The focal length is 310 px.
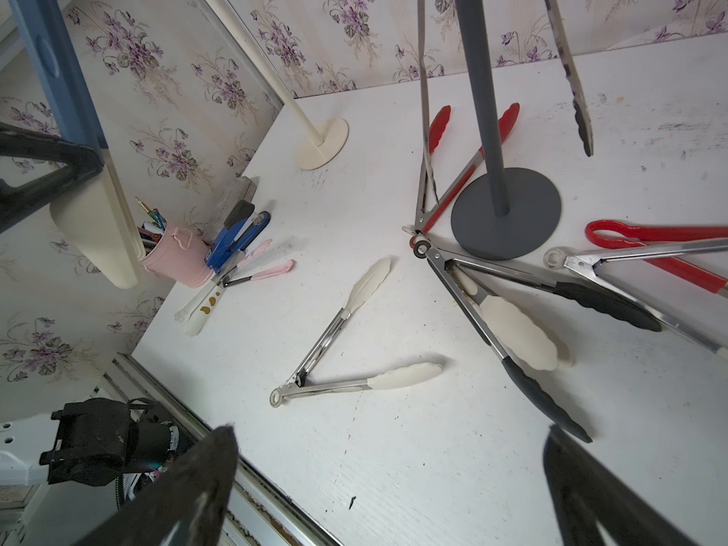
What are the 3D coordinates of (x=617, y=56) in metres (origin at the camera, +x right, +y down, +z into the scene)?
(0.374, -0.298, 0.424)

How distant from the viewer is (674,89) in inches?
14.33

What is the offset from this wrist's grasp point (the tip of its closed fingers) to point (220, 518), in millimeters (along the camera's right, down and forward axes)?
(-49, 17, -2)

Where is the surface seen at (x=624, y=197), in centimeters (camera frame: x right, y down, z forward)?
(30.6, -8.3, 33.8)

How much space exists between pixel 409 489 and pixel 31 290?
0.732 meters

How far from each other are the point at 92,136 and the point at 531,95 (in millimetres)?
545

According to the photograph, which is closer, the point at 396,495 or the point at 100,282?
the point at 396,495

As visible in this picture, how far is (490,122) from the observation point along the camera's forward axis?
0.959ft

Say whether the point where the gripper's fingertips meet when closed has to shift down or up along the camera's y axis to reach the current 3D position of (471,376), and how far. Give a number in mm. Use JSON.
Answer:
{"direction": "down", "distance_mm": 59}

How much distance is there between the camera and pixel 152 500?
0.233ft

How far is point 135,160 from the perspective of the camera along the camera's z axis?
0.681 metres

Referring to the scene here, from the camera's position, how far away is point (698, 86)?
351 millimetres

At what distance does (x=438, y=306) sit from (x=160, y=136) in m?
0.707

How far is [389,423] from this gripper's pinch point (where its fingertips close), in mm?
293

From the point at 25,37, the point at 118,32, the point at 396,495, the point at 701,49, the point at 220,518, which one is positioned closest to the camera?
the point at 220,518

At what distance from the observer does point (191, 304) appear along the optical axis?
2.057ft

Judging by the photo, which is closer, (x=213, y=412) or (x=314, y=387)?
(x=314, y=387)

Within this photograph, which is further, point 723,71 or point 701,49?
point 701,49

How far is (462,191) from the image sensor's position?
450mm

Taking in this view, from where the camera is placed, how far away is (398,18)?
59.7 cm

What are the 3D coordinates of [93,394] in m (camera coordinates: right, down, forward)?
(-0.569, 0.239, 0.690)

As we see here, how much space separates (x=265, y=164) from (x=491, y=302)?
2.143 feet

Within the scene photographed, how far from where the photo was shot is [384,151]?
1.901 ft

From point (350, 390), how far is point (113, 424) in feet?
1.019

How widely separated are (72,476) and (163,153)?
58.7 cm

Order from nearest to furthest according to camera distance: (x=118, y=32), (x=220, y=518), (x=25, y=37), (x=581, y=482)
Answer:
1. (x=581, y=482)
2. (x=220, y=518)
3. (x=25, y=37)
4. (x=118, y=32)

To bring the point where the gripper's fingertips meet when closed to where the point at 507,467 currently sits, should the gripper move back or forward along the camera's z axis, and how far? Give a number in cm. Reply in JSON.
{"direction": "forward", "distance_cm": 19.4}
